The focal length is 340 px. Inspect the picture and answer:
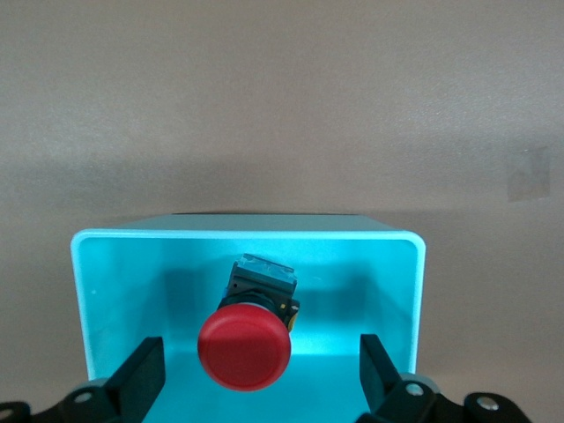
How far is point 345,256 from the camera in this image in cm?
20.5

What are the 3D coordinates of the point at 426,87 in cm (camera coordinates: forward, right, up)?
(18.8, 7.9, 7.1)

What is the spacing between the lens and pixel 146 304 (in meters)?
0.19

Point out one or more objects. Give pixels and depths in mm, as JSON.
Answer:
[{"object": "cyan bin", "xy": [97, 282], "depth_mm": 149}, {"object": "red button", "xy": [245, 345], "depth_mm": 135}]

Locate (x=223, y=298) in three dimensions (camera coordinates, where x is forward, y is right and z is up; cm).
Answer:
(15.9, -2.9, -3.9)

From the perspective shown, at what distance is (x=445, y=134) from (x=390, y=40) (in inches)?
2.37

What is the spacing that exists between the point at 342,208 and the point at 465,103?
0.09 m

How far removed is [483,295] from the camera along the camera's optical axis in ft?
0.69

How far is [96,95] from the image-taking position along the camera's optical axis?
0.636ft

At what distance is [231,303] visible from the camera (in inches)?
5.89

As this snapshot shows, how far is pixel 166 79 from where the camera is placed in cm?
19.1

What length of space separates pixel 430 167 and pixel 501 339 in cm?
12.1

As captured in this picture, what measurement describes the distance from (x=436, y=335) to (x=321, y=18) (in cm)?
20.1

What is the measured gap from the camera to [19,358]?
0.23 m

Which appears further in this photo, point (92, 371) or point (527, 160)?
point (527, 160)

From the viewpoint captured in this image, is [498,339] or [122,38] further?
[498,339]

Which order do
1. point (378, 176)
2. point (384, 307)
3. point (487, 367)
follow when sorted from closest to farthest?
point (384, 307), point (378, 176), point (487, 367)

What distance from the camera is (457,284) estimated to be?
209 millimetres
